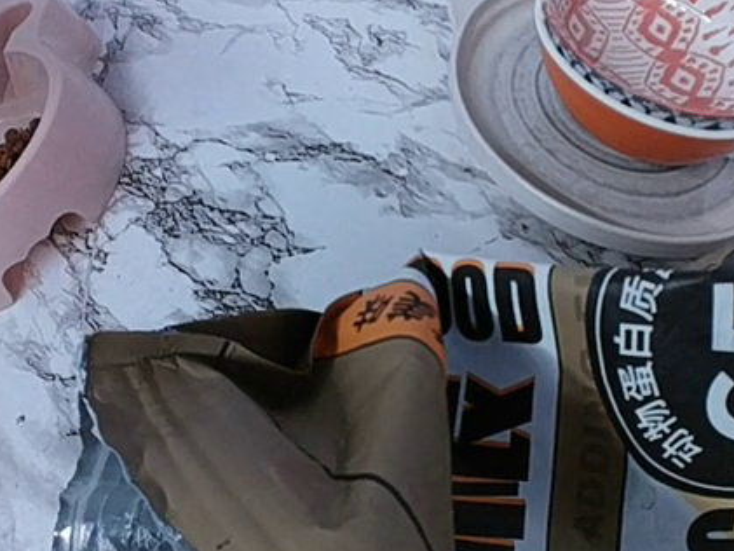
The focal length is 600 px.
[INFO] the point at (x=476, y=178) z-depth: 10.8 inches.
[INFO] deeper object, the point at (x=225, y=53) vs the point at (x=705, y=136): The point at (x=225, y=53).
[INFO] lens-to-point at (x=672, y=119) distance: 7.7 inches.
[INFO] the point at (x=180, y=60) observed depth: 13.2 inches.
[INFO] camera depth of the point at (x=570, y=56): 8.3 inches.
